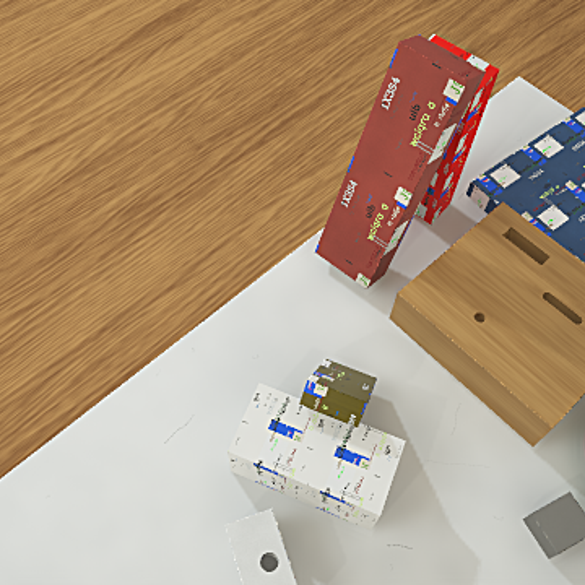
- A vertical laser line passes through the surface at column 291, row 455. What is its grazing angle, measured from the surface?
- 90 degrees
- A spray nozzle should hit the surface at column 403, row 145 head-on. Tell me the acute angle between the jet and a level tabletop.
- 23 degrees
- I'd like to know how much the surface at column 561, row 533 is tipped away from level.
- 0 degrees
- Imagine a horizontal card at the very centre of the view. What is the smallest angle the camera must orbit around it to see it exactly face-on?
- 30 degrees
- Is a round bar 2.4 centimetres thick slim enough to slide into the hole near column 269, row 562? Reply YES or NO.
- NO
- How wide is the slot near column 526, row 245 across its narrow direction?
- 1.3 centimetres
